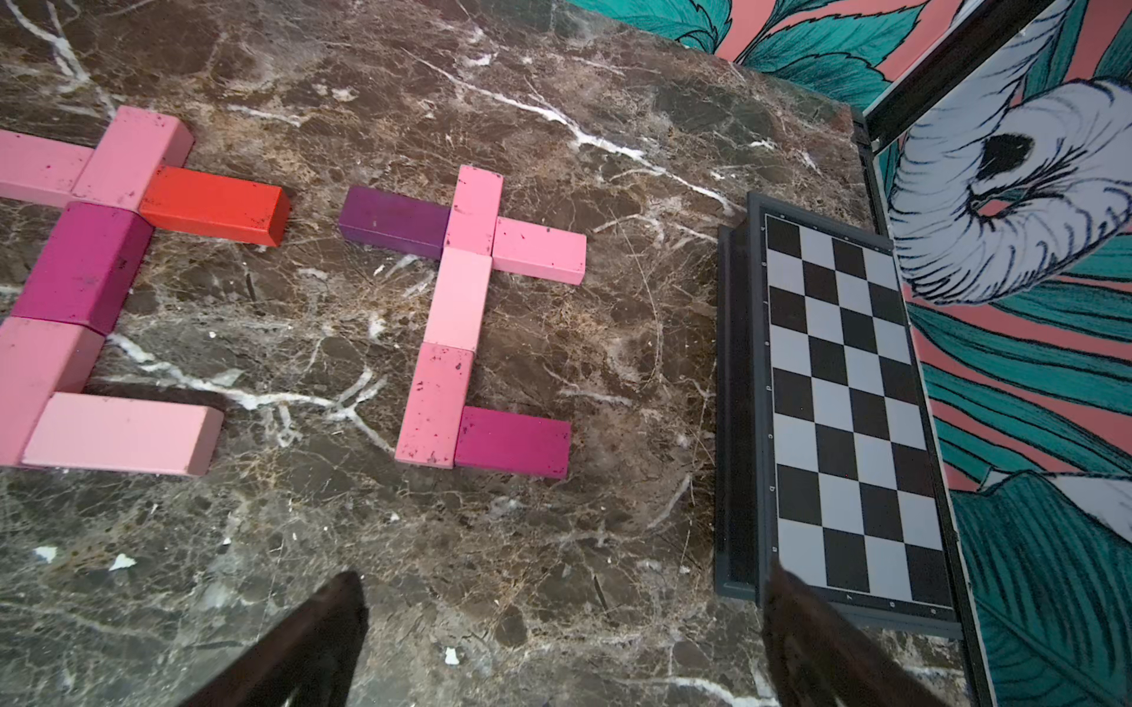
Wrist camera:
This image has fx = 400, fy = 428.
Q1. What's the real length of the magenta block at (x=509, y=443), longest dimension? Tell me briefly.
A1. Estimated 6.0 centimetres.

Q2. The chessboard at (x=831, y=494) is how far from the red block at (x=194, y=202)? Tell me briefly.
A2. My estimate is 38.3 centimetres.

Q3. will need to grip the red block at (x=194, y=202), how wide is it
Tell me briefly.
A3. I'd put it at 3.2 centimetres.

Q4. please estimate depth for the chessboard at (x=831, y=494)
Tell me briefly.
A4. 22.6 centimetres or so.

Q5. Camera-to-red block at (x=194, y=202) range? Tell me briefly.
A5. The camera is 21.3 centimetres from the red block at (x=194, y=202).

